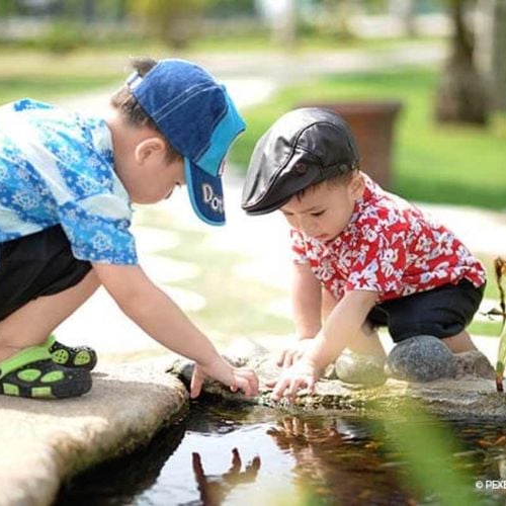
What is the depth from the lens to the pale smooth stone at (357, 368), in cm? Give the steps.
Edge pixels: (334, 364), (387, 376)
Actual size across the view ≈ 13.7 cm
Apparent size = √((387 − 334)² + (376 − 364)²) = 54 px
Focal length ≈ 1390 px
Depth = focal length × actual size ÷ apparent size = 1390 × 13.7 ÷ 54 = 352.6 cm
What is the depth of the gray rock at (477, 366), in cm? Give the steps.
Edge pixels: (456, 366), (493, 366)
Actual size across the view ≈ 9.7 cm
Apparent size = 493 − 456 = 37 px
Depth = focal length × actual size ÷ apparent size = 1390 × 9.7 ÷ 37 = 364.4 cm
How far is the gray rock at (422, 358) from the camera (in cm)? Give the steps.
Edge pixels: (387, 358), (456, 358)
Actual size across the view ≈ 17.3 cm
Apparent size = 456 − 387 = 69 px
Depth = focal length × actual size ÷ apparent size = 1390 × 17.3 ÷ 69 = 348.5 cm
